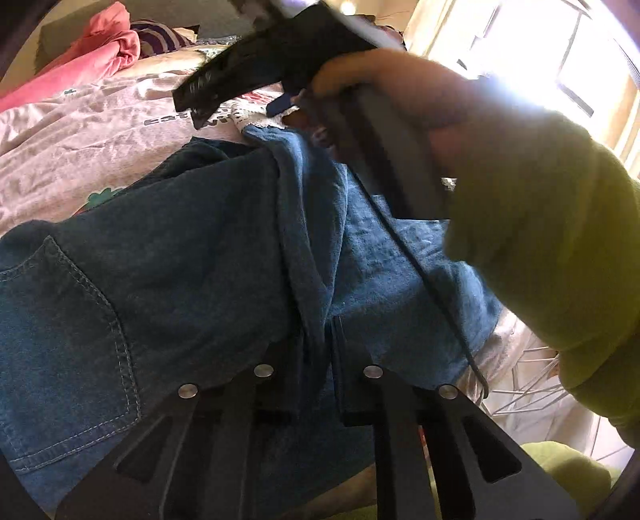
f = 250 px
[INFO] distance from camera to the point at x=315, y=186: 15.0 centimetres
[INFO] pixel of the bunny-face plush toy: can't see any bunny-face plush toy
